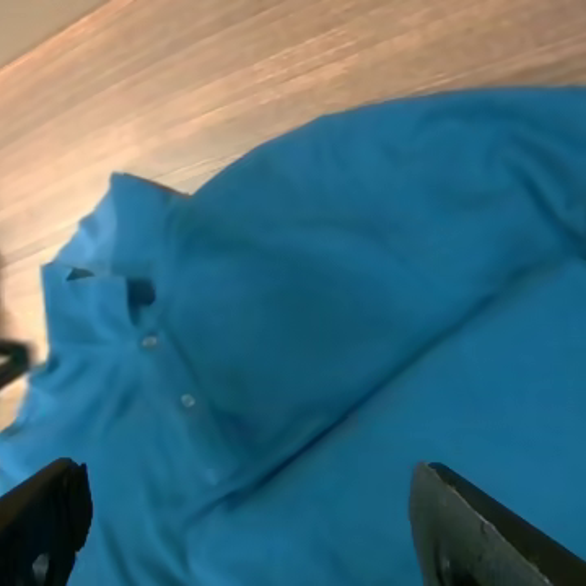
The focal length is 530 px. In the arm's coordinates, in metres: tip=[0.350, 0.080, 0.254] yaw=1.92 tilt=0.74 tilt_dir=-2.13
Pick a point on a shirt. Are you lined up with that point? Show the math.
Shirt: at (386, 279)
Going straight down, the gripper lands at: (461, 400)
Offset right in the image: about -0.044 m
Offset up in the image: about 0.078 m
Image right, in the arm's axes = (cos(yaw), sin(yaw)) = (cos(1.92), sin(1.92)) = (-0.342, 0.940)
Image up, in the arm's axes = (-sin(yaw), cos(yaw)) = (-0.940, -0.342)
Move = offset right * image right + offset up * image up = -0.044 * (-0.342, 0.940) + 0.078 * (-0.940, -0.342) = (-0.058, -0.068) m
Target = tip + move = (0.350, 0.080) + (-0.058, -0.068) = (0.292, 0.012) m
Distance to move = sqrt((-0.058)^2 + (-0.068)^2) = 0.089 m
Lined up (within 0.02 m)? 0.089 >= 0.02, so no
